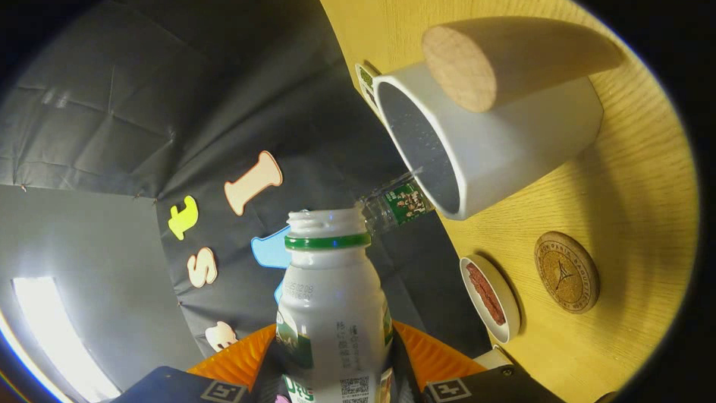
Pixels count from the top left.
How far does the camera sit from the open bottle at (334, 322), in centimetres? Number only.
8.6
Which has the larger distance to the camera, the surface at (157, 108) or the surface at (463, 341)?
surface at (157, 108)
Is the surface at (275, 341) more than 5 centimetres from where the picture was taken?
yes
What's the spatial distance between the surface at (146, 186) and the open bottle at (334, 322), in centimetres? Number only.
139.8
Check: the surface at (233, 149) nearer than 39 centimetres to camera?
no
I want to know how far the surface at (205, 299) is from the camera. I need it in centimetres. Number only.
87.8
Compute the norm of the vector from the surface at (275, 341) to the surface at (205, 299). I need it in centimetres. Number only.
108.6
